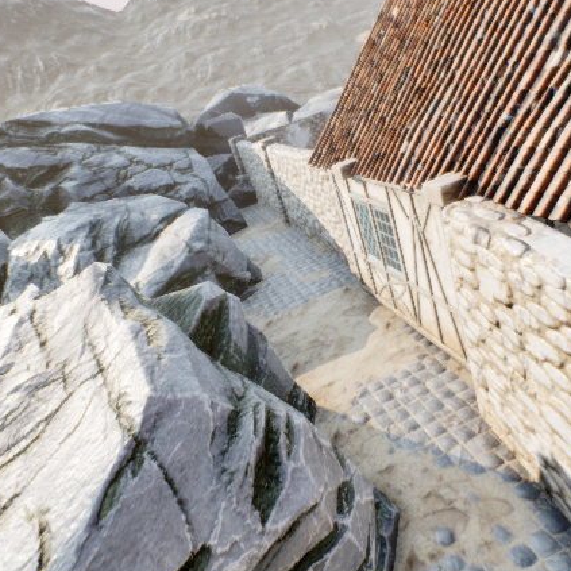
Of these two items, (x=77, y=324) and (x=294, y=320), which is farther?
(x=294, y=320)

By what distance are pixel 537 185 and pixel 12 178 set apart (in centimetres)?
1772

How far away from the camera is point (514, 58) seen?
510 cm

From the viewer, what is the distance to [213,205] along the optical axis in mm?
17285

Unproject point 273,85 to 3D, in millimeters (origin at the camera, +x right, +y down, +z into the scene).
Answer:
(-1647, -25993, 54446)

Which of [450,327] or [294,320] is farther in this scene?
[294,320]

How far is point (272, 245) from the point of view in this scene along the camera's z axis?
14926mm

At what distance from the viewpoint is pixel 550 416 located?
4.22 meters

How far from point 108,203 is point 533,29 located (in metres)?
12.5

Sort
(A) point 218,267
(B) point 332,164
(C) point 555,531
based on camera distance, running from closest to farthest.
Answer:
(C) point 555,531 → (B) point 332,164 → (A) point 218,267

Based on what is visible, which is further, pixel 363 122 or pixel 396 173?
pixel 363 122

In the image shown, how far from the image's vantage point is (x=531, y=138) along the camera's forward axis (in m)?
4.47

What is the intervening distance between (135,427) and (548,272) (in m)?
3.35

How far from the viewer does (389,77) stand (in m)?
7.82

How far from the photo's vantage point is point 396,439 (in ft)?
20.3

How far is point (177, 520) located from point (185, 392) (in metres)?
0.91

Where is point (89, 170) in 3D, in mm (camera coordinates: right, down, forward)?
(-7856, -4627, 16672)

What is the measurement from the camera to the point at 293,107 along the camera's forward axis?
97.9 ft

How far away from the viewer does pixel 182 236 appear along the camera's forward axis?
11140 mm

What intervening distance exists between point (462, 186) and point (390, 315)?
4131 mm

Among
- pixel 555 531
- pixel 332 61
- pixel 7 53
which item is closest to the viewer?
pixel 555 531

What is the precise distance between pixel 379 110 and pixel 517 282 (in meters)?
5.01

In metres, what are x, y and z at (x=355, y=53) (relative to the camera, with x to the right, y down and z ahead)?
(10.10, -33.86, 61.36)
